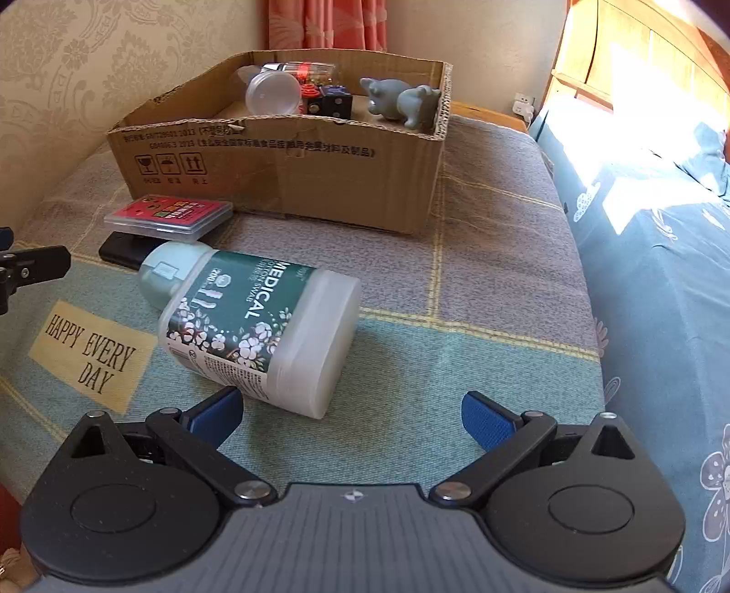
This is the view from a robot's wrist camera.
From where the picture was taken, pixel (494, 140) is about 13.1 inches away.
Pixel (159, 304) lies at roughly 7.2 inches from the camera.
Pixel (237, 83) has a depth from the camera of 11.3 inches.
